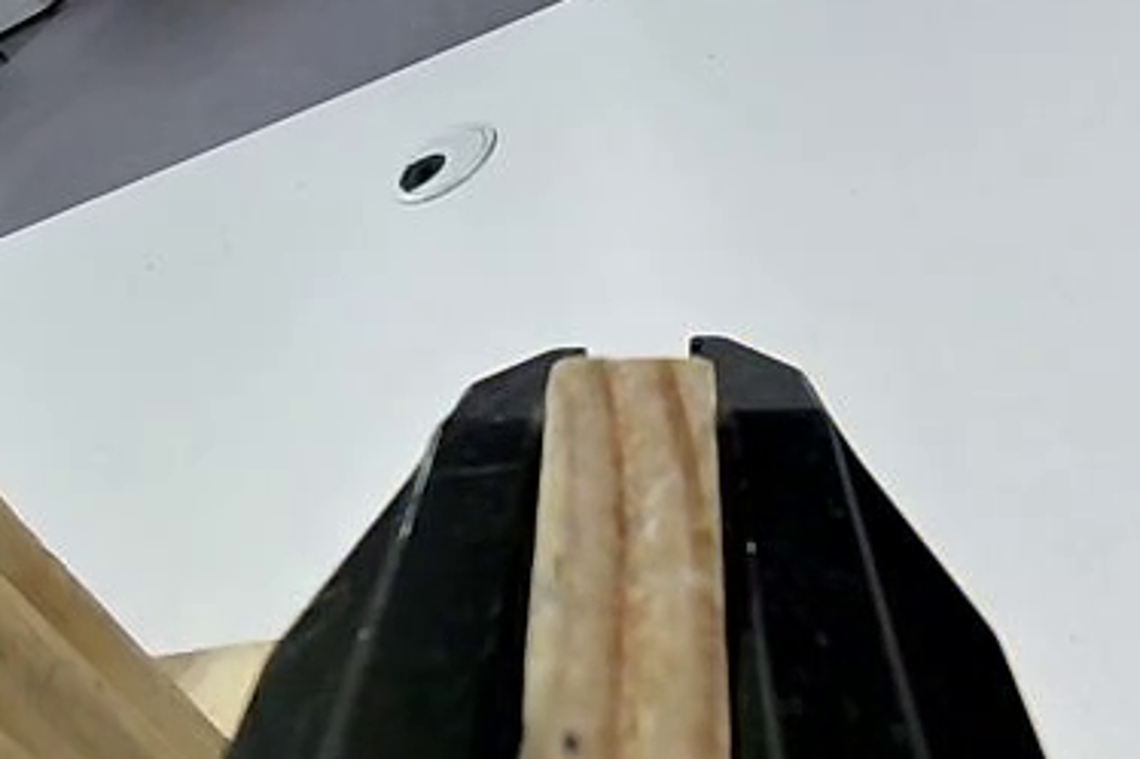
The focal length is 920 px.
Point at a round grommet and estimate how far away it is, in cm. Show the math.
Pixel: (455, 153)
Opposite edges: (401, 196), (491, 129)
Size in the image = √((491 − 401)² + (196 − 129)²) = 112 px
Physical size ≈ 5.6 cm
Depth = focal length × physical size ÷ size in the image = 920 × 5.6 ÷ 112 = 46.0 cm
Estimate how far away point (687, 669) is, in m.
0.060
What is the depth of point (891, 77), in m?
0.344
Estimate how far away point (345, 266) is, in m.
0.431
